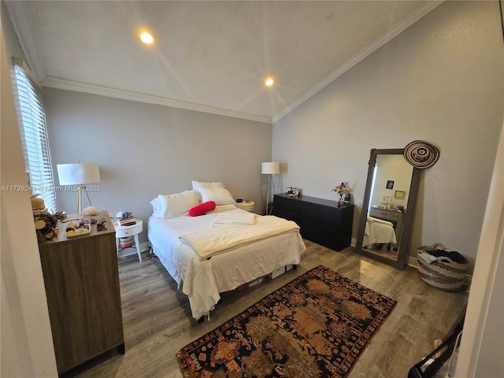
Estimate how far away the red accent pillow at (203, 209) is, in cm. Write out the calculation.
Edges: (188, 215), (215, 203)
Real size ≈ 44.9 cm
Size in the image = √((215 − 188)² + (215 − 203)²) = 30 px
Focal length ≈ 190 px
Depth = focal length × real size / size in the image = 190 × 44.9 / 30 = 284.4 cm
